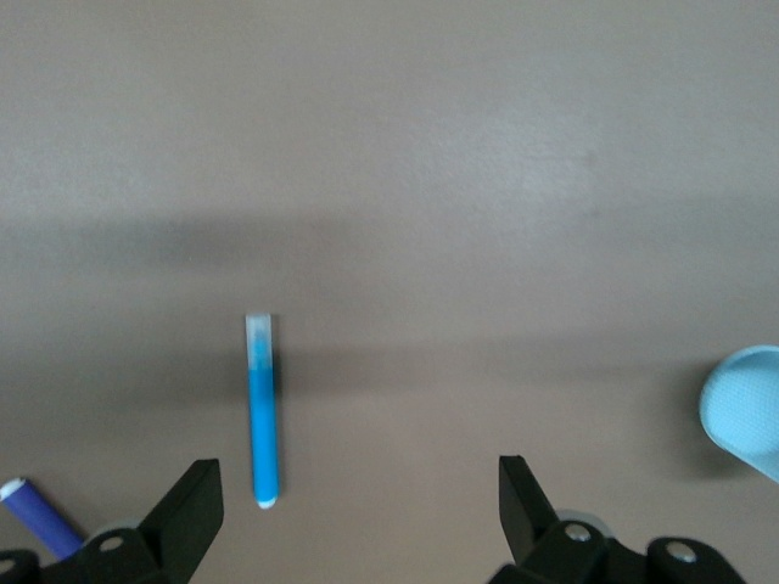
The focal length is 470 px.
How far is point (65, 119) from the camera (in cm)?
27.8
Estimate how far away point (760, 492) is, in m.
0.346
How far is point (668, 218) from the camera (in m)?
0.305
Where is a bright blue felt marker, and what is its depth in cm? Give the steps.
Position in the image: (258, 323)
Endpoints: (257, 314), (266, 507)
Size in the image = sqrt((266 - 257)**2 + (507 - 314)**2) = 193 px
Real size ~ 13.2 cm
Depth = focal length * real size / size in the image = 470 * 13.2 / 193 = 32.1 cm
